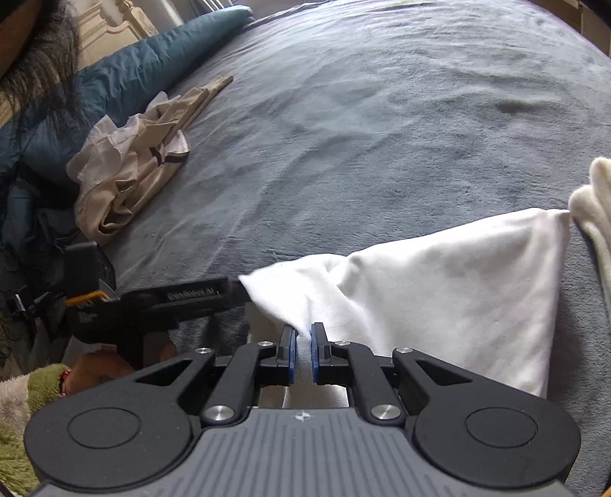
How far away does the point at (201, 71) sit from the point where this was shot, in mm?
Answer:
Looks like 817 millimeters.
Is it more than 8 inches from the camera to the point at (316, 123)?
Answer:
Yes
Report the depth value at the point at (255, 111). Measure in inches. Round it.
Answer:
The point at (255, 111) sits about 19 inches away.
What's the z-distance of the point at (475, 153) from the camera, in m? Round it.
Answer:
It's roughly 0.28 meters from the lens.
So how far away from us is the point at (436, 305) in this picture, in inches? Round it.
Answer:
Depth: 8 inches.
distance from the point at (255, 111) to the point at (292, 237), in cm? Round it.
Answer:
Around 33 centimeters, point to point.
